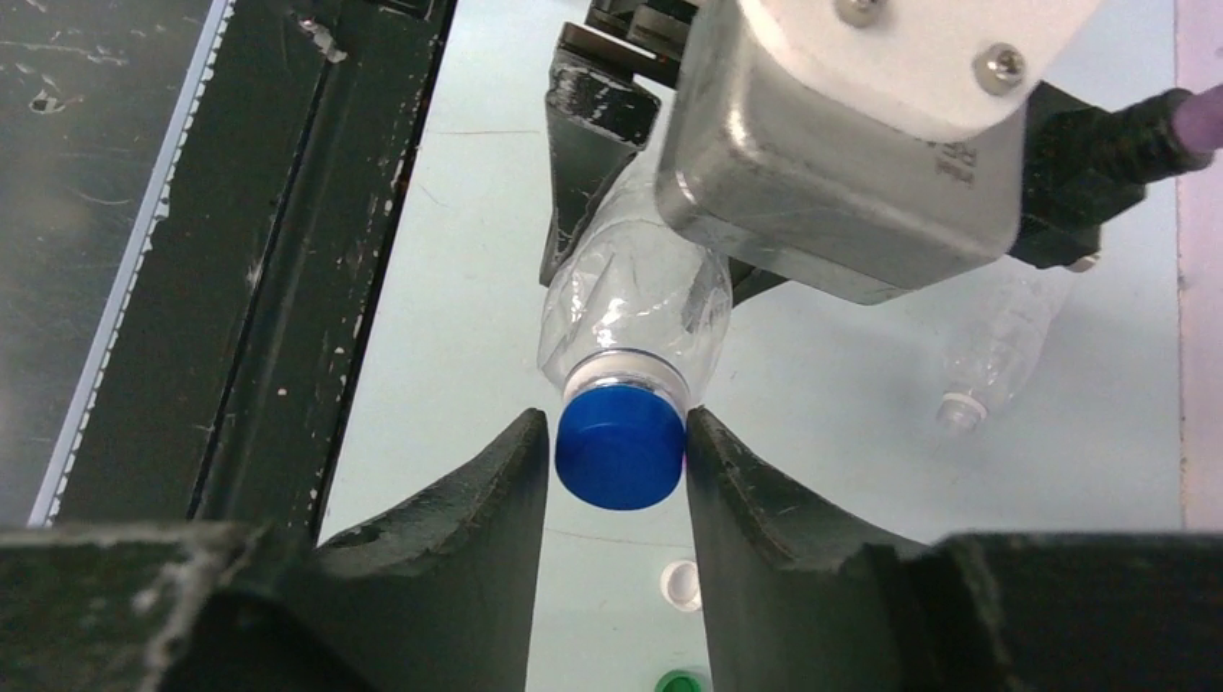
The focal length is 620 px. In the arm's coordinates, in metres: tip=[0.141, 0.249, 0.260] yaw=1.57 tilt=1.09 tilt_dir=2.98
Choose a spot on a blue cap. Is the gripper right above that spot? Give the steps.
Blue cap: at (622, 447)
Spot straight below the gripper: (613, 421)
Error right in the picture ~ -0.003 m
Error up in the picture ~ -0.006 m
Picture right, in the arm's axes = (cos(yaw), sin(yaw)) = (cos(1.57), sin(1.57)) = (0.001, 1.000)
Picture up, in the arm's axes = (-sin(yaw), cos(yaw)) = (-1.000, 0.001)
Move = error right * picture right + error up * picture up = -0.003 * (0.001, 1.000) + (-0.006) * (-1.000, 0.001) = (0.006, -0.003) m
Target = tip + move = (0.141, 0.249) + (0.006, -0.003) = (0.147, 0.246) m
Length of the move = sqrt(0.006**2 + (-0.003)**2) = 0.007 m
Lined up (within 0.02 m)? 0.007 < 0.02, so yes
